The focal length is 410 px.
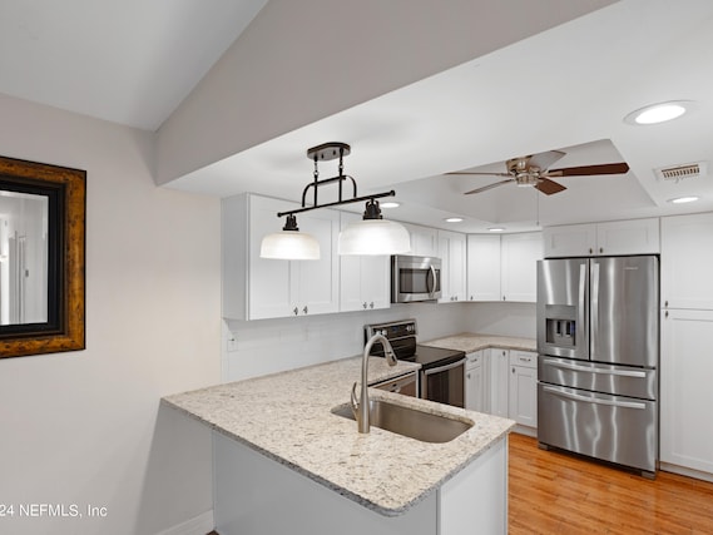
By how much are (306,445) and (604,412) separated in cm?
294

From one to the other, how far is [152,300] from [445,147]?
182 cm

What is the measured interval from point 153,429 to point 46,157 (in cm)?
154

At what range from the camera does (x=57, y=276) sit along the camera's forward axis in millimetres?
2070

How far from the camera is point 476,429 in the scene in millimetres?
1857

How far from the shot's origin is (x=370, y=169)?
2014mm

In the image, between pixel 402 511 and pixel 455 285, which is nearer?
pixel 402 511

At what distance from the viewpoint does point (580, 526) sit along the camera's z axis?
8.62ft

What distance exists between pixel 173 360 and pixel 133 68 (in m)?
1.57

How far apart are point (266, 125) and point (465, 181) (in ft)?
8.41

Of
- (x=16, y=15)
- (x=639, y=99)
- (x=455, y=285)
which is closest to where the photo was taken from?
(x=639, y=99)

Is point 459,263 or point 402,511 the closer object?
point 402,511

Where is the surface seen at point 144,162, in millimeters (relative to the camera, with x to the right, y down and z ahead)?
(-1200, -599, 2364)

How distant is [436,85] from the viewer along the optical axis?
112cm

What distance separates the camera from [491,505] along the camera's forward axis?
1833 mm

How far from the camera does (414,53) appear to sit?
1.10m

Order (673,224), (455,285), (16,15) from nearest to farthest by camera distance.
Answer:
1. (16,15)
2. (673,224)
3. (455,285)

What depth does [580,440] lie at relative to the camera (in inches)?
140

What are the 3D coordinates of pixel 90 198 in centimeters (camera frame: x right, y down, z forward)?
(-137, -36, 216)

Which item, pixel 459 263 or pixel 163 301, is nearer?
pixel 163 301

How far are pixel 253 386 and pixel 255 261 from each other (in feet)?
2.69

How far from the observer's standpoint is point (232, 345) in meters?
2.75

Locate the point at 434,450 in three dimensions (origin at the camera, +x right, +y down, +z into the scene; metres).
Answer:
(0.32, 0.74, 1.64)
